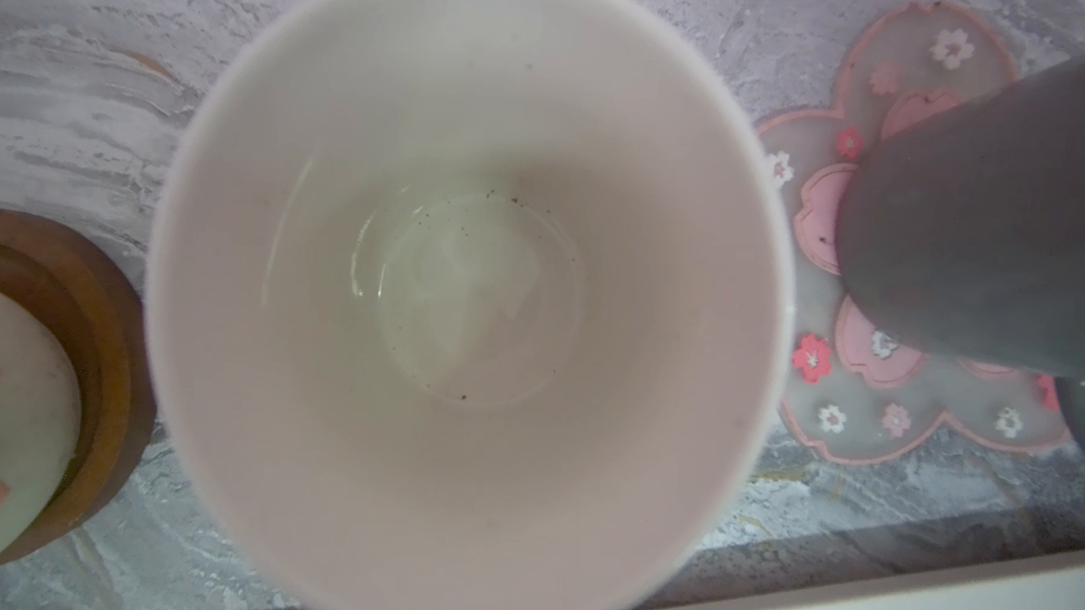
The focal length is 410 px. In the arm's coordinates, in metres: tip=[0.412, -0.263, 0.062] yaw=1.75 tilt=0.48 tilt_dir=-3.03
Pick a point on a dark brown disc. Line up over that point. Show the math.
Dark brown disc: pixel (105, 339)
Spot straight below the gripper: (490, 447)
Gap right in the image ≈ -0.123 m
Gap up in the image ≈ 0.038 m
Image right, in the arm's axes = (cos(yaw), sin(yaw)) = (cos(1.75), sin(1.75)) = (-0.178, 0.984)
Image up, in the arm's axes = (-sin(yaw), cos(yaw)) = (-0.984, -0.178)
Move = gap right × image right + gap up × image up = -0.123 × (-0.178, 0.984) + 0.038 × (-0.984, -0.178) = (-0.015, -0.128) m
Target = tip + move = (0.412, -0.263) + (-0.015, -0.128) = (0.397, -0.391) m
Length of the move = √((-0.015)² + (-0.128)²) = 0.129 m
Lined up already (within 0.02 m)? 0.129 ≥ 0.02, so no
